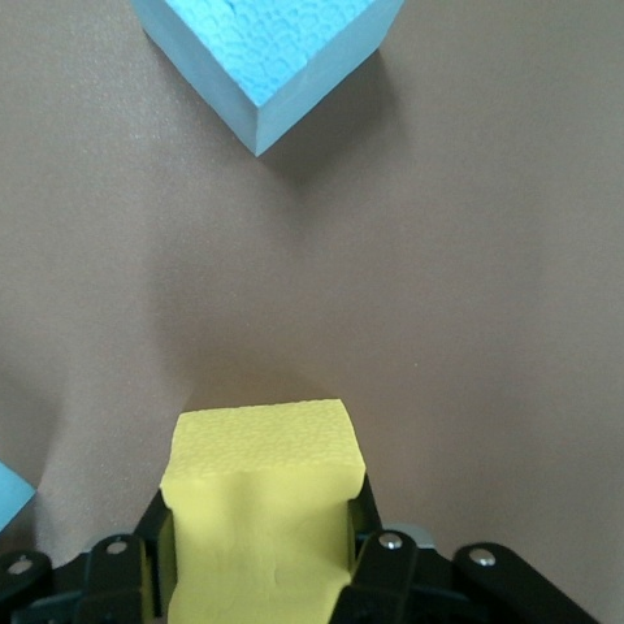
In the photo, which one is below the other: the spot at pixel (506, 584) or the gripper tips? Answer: the spot at pixel (506, 584)
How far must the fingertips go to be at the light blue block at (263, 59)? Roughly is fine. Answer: 13 centimeters
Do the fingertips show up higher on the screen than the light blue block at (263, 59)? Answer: no
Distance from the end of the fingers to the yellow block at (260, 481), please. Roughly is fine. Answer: 4 centimeters
